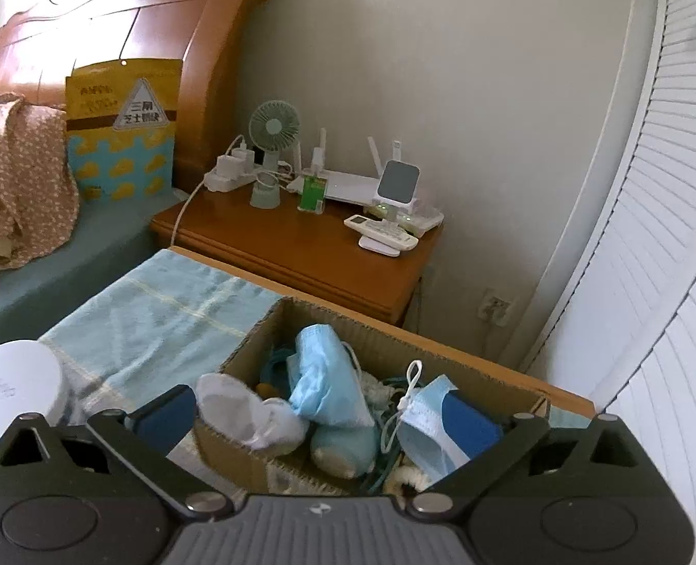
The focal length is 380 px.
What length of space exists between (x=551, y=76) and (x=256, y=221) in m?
0.67

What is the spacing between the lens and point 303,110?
865 millimetres

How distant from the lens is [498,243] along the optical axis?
2.786 ft

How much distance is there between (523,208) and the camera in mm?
787

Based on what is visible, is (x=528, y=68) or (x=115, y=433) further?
(x=528, y=68)

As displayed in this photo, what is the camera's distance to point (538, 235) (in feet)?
2.63

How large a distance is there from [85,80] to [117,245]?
1.157ft

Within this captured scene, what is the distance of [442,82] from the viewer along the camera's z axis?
73.2 centimetres

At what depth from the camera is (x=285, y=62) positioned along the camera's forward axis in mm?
816

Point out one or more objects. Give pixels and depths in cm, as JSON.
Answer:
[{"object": "cardboard box", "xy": [251, 346], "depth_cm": 26.6}, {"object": "wooden nightstand", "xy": [303, 253], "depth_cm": 62.7}, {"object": "small fan", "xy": [275, 130], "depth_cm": 68.6}, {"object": "blue face mask", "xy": [329, 379], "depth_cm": 23.4}, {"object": "pale teal soft toy", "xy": [344, 446], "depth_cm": 23.5}, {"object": "white sock", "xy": [246, 415], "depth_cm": 21.3}]

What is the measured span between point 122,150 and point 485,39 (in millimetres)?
786

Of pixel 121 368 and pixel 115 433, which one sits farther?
pixel 121 368

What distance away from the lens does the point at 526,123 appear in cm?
70.3

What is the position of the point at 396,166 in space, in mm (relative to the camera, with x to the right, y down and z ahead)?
(88, -207, 666)

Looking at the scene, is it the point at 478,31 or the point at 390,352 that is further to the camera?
the point at 478,31

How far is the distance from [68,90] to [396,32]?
0.69m

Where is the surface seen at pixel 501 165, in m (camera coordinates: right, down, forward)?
(0.335, -0.255, 0.766)

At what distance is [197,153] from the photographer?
2.536 ft
